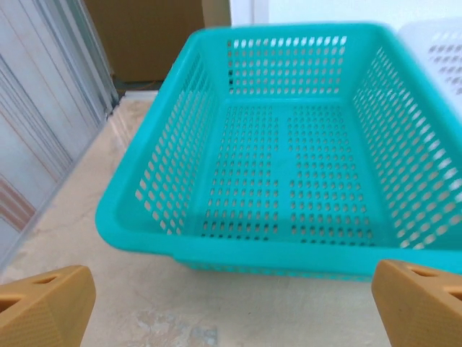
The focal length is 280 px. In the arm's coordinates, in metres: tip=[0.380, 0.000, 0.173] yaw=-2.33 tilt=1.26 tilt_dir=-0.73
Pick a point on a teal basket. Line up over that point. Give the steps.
Teal basket: pixel (296, 150)
Going straight down, the gripper lands: below the picture
Offset right in the picture: about 0.072 m
Offset up in the picture: about 0.234 m
Picture right, in the arm's axes = (cos(yaw), sin(yaw)) = (cos(-2.33), sin(-2.33)) = (-0.688, -0.725)
Picture up, in the arm's axes = (-sin(yaw), cos(yaw)) = (0.725, -0.688)
Move = offset right * picture right + offset up * picture up = 0.072 * (-0.688, -0.725) + 0.234 * (0.725, -0.688) = (0.120, -0.213) m
Goal = tip + move = (0.380, 0.000) + (0.120, -0.213) = (0.500, -0.213) m
Distance to move = sqrt(0.120^2 + (-0.213)^2) = 0.244 m
Lined up before moving (within 0.02 m)? 0.244 >= 0.02, so no
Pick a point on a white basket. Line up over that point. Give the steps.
White basket: pixel (434, 40)
Going straight down, the gripper lands: below the picture
Offset right in the picture: about 0.259 m
Offset up in the picture: about 0.338 m
Picture right, in the arm's axes = (cos(yaw), sin(yaw)) = (cos(-2.33), sin(-2.33)) = (-0.688, -0.725)
Picture up, in the arm's axes = (-sin(yaw), cos(yaw)) = (0.725, -0.688)
Move = offset right * picture right + offset up * picture up = 0.259 * (-0.688, -0.725) + 0.338 * (0.725, -0.688) = (0.067, -0.420) m
Goal = tip + move = (0.380, 0.000) + (0.067, -0.420) = (0.447, -0.420) m
Distance to move = sqrt(0.067^2 + (-0.420)^2) = 0.425 m
Lined up before moving (within 0.02 m)? 0.425 >= 0.02, so no
